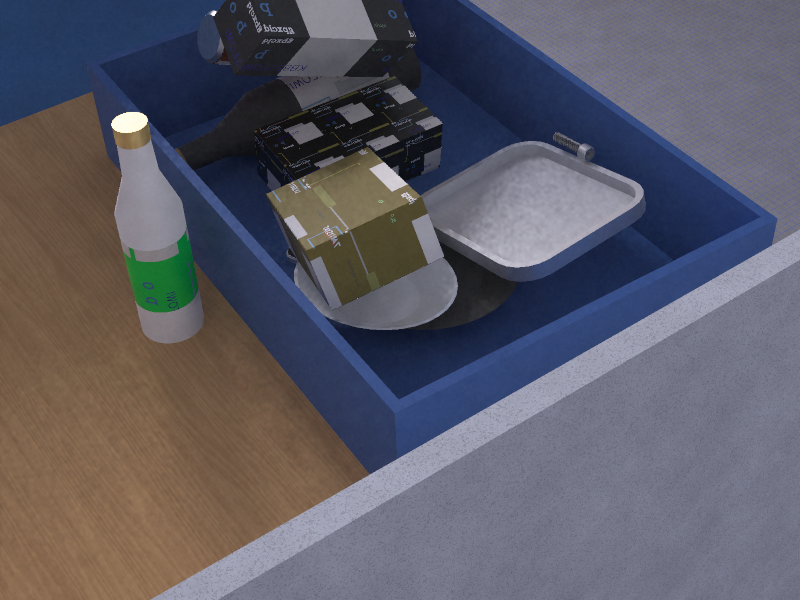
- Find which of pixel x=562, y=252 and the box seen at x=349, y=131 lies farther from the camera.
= box seen at x=349, y=131
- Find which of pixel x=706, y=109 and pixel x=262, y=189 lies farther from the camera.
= pixel x=706, y=109
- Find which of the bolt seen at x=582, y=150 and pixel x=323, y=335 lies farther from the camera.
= bolt seen at x=582, y=150
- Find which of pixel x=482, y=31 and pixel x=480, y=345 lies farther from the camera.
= pixel x=482, y=31
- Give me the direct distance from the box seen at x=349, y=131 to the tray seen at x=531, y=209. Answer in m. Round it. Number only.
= 0.2
